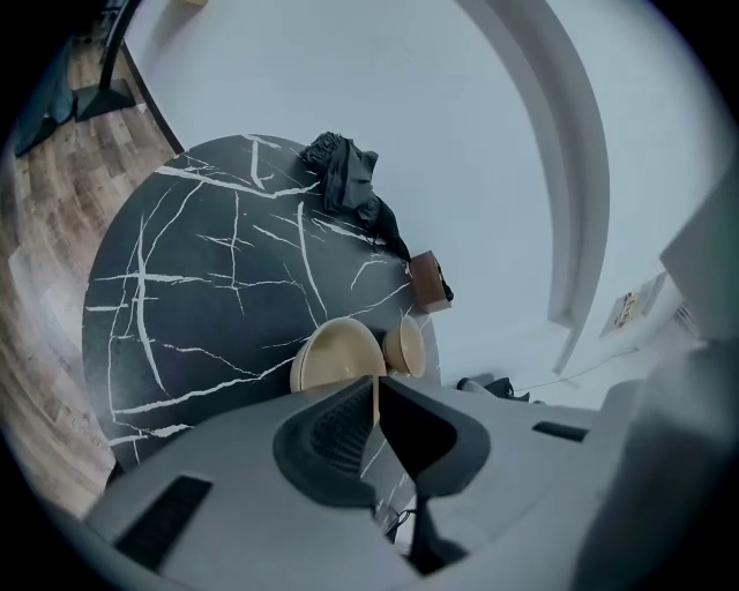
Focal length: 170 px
In the depth comparison of the spot at pixel 321,282 and the spot at pixel 460,374, the closer one is the spot at pixel 321,282.
The depth of the spot at pixel 484,155 is 41.0 cm.
By my estimate, the spot at pixel 512,277 is 67.3 cm from the camera.
Between the spot at pixel 356,197 and the spot at pixel 448,397, the one that lies farther from the camera is the spot at pixel 356,197.
Straight-line distance, the spot at pixel 484,155 to the spot at pixel 520,234: 33.8 cm.
Measured point to point, the spot at pixel 321,282 and the spot at pixel 460,374 are 136.4 cm apart.
The distance between the lens and the spot at pixel 520,234 is 54.6 cm.
The vector from the spot at pixel 448,397 to the spot at pixel 356,197 has a length of 33.5 cm.
